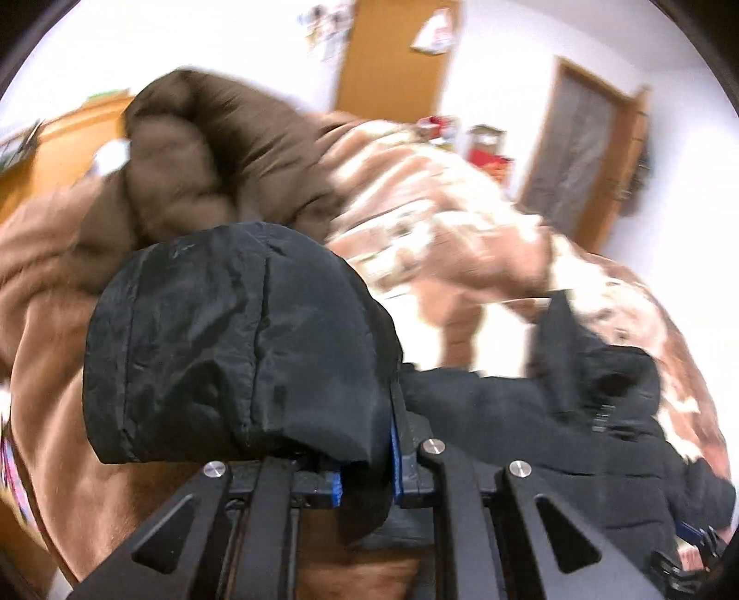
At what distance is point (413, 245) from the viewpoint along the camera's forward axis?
46.3cm

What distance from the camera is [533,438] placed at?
224 mm

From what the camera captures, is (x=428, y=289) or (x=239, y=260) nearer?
(x=239, y=260)

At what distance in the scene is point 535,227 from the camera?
565 mm

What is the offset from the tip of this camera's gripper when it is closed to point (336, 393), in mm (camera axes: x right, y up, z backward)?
(-8, 13, 52)

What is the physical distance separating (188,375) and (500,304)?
494 millimetres

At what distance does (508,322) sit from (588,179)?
9.718 ft

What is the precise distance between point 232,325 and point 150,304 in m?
0.04

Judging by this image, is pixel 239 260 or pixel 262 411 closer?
pixel 262 411

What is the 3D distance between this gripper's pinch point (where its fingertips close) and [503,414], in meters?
0.17

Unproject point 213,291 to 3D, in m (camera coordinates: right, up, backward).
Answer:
(-0.051, 0.009, -0.086)

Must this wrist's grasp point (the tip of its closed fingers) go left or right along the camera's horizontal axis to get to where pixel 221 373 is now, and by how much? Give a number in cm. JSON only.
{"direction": "left", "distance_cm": 4.2}

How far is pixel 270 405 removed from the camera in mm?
72

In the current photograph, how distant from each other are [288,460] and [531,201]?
3.16m

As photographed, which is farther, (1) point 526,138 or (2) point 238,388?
(1) point 526,138

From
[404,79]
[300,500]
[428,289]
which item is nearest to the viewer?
[300,500]

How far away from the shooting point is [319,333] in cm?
8.5

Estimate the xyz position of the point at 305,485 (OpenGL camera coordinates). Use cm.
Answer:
(-1.5, -4.2, -6.1)

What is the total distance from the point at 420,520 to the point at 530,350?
337 millimetres

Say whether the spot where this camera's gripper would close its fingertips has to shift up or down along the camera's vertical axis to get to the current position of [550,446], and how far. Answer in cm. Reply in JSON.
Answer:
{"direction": "down", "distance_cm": 9.7}

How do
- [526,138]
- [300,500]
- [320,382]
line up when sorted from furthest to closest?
[526,138] → [320,382] → [300,500]

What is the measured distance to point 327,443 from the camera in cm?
7.0

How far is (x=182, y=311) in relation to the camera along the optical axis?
0.273ft

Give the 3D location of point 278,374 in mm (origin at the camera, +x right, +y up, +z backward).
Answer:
(-24, -16, -77)

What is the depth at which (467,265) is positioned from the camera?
49.8cm

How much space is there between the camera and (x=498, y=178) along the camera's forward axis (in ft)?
6.87

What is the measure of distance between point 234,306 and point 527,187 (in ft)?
9.43
